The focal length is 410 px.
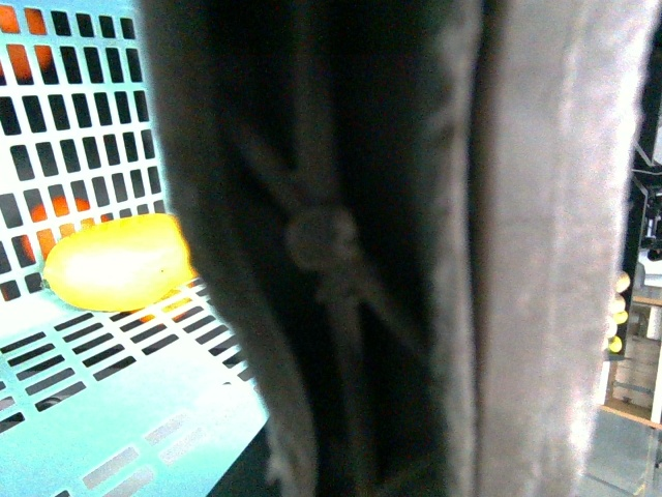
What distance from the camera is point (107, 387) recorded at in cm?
22.6

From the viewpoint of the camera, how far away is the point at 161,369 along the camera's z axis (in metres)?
0.24

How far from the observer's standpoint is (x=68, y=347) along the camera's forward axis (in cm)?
25.4
